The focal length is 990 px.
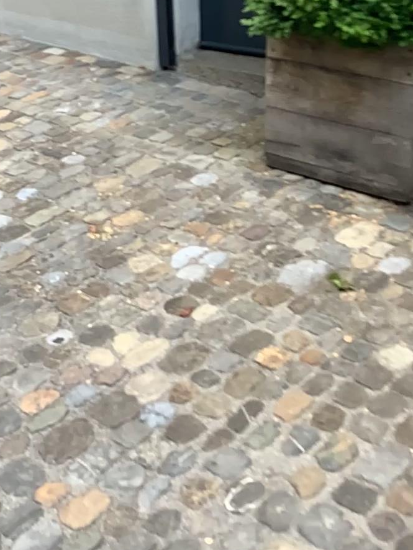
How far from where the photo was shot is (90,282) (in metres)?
2.90

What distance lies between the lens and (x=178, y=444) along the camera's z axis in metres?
2.28

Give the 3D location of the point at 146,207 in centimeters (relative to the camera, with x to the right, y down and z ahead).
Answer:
(-20, -23, 332)

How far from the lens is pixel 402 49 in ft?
10.1

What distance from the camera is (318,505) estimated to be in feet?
6.97

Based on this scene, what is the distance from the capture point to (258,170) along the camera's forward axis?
11.7ft

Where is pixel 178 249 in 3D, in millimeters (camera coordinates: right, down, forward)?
(-87, -80, 3064)

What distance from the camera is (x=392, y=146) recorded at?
3.25m

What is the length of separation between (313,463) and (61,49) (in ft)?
10.4

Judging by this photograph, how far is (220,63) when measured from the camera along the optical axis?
4.61 m

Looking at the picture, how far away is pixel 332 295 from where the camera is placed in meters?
2.84

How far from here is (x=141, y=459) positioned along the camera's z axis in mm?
2236

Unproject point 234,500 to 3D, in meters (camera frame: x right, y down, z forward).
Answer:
(0.06, 0.47, 2.13)
